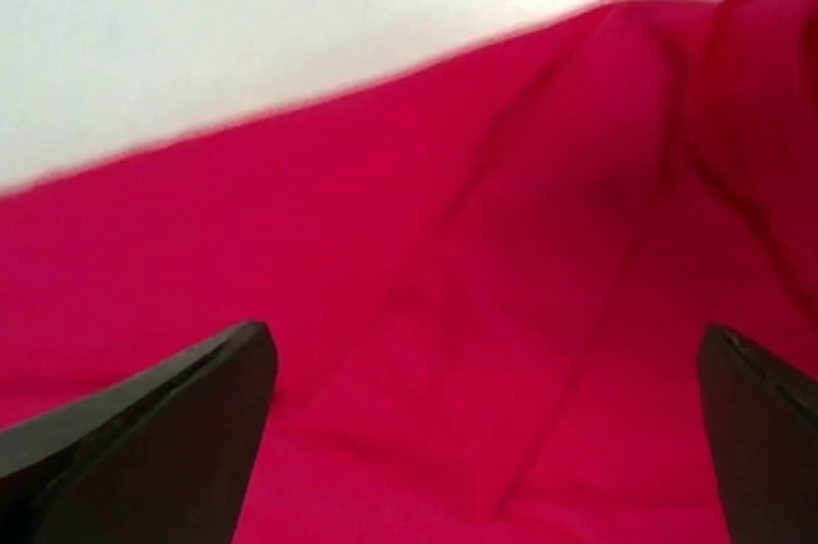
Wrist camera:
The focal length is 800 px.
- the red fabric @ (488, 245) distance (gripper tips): 12.1 cm
